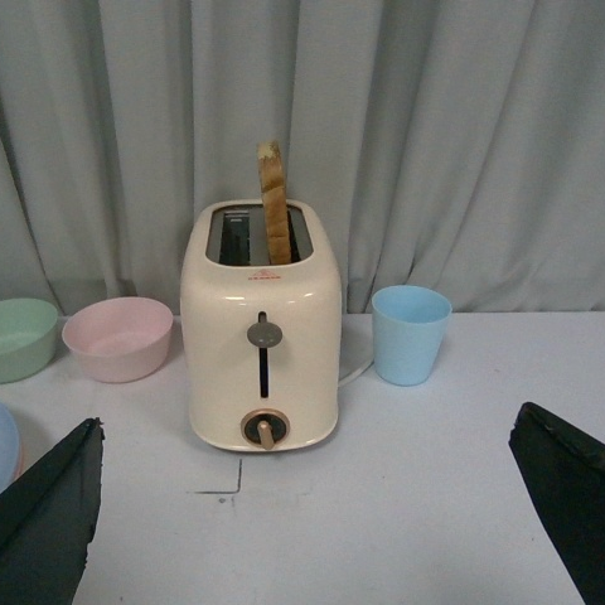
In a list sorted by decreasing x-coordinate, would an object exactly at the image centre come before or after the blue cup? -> After
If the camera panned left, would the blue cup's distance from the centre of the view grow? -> Yes
